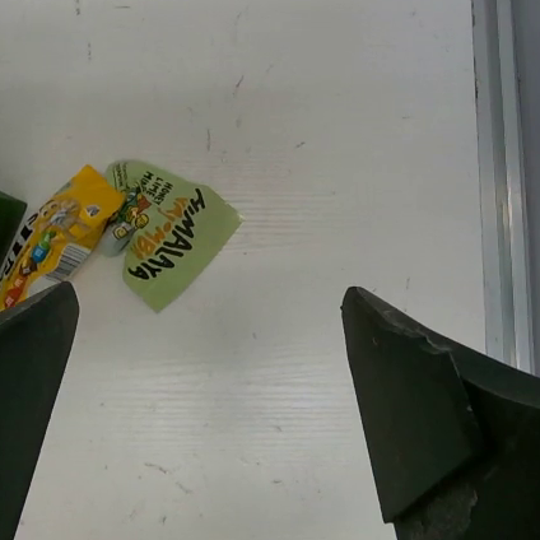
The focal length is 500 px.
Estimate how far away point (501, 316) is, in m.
0.344
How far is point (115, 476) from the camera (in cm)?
34.3
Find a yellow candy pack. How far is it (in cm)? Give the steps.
Position in the image: (57, 236)
Edge pixels: (19, 230), (71, 275)
Span in the image = √((71 − 19)² + (275 − 230)²) = 69 px
Physical span ≈ 4.3 cm
Depth = focal length × physical span ÷ span in the image = 500 × 4.3 ÷ 69 = 31.2 cm
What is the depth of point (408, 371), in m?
0.098
